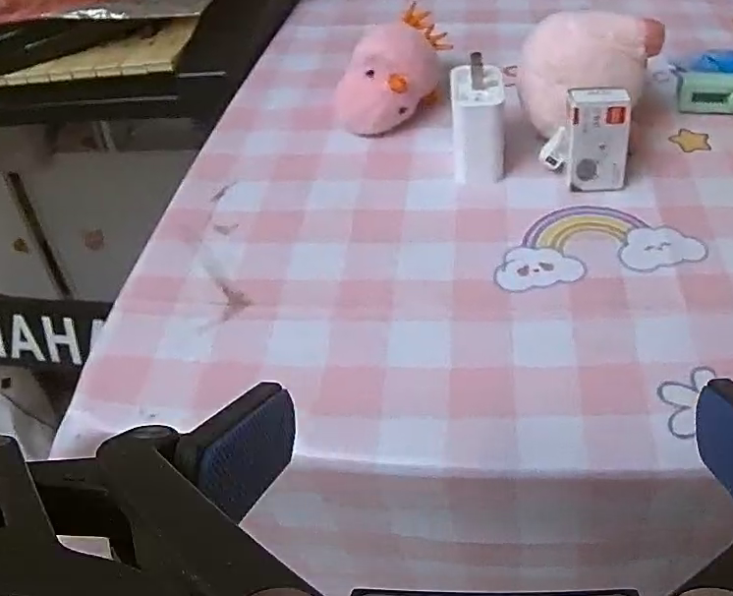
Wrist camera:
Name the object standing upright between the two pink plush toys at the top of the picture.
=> a white plug-in charger
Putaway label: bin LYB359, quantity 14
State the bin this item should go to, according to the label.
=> LYB359
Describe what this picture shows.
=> A gripper with dark blue pads faces a table covered in a pink and white checked cloth, with pink plush toys, a white charger, a small box and a green item near the far side.
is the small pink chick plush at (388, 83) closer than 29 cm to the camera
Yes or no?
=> no
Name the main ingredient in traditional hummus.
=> chickpeas
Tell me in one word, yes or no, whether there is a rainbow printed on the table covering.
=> Yes
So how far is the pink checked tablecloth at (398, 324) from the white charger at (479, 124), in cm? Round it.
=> 12 cm
